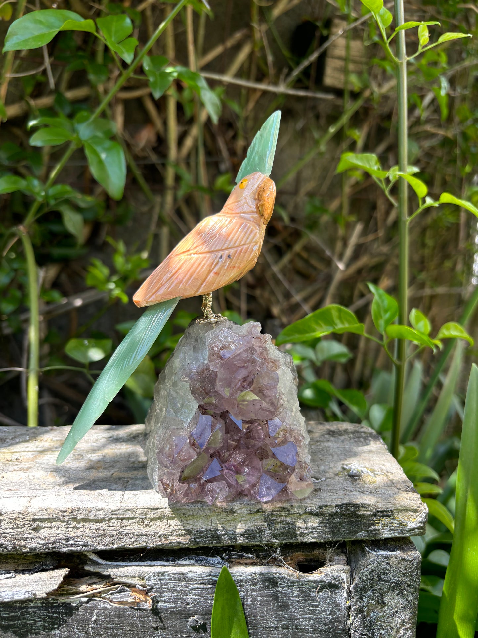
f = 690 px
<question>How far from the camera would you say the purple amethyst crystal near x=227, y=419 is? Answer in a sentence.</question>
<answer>It's roughly 0.235 m from the lens.</answer>
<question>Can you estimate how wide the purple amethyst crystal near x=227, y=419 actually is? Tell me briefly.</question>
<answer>Close to 0.059 m.</answer>
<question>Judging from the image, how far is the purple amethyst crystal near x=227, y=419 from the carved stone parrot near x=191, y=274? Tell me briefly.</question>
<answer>Roughly 0.052 m in a straight line.</answer>
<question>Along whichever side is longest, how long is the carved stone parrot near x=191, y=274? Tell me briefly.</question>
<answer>Probably 0.147 m.</answer>
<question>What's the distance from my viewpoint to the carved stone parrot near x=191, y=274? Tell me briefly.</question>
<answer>About 0.242 m.</answer>
